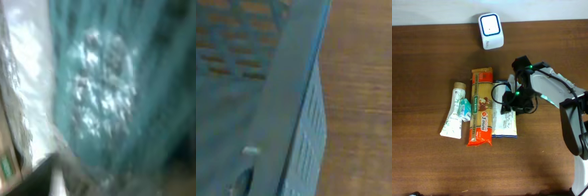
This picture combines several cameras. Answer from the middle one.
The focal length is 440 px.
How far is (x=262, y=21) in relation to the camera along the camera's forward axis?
0.38 m

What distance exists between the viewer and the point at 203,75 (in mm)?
502

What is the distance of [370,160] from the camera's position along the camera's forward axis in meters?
0.44

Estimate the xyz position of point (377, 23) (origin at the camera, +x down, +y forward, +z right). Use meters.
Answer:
(-0.086, 0.498, 0.097)

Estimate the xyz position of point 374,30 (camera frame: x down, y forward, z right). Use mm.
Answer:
(-77, 495, 93)

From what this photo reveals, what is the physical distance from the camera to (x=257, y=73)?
46.8 cm

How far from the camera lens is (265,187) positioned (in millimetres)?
162

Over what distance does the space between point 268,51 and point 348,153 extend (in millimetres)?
130

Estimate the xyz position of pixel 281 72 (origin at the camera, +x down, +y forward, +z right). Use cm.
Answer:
(-1.0, 17.7, -0.4)

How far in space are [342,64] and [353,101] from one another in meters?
0.05

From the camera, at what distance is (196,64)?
478mm

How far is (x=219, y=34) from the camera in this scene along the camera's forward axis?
1.325ft

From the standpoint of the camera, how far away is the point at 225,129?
1.569 feet

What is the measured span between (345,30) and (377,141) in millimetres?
138

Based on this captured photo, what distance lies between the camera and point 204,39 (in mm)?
425
